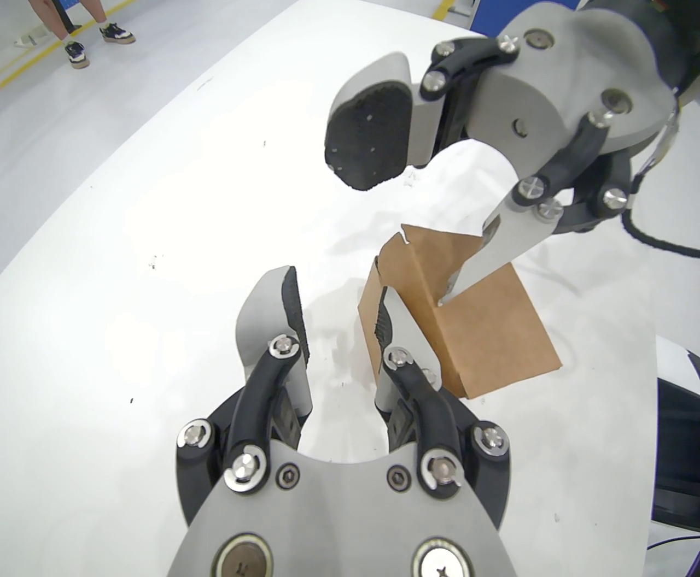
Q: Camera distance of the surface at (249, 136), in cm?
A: 29.5 centimetres
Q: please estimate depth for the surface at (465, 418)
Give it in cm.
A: 8.0 centimetres
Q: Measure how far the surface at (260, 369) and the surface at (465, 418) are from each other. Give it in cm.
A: 6.5 centimetres
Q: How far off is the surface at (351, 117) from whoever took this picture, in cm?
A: 10.1 centimetres
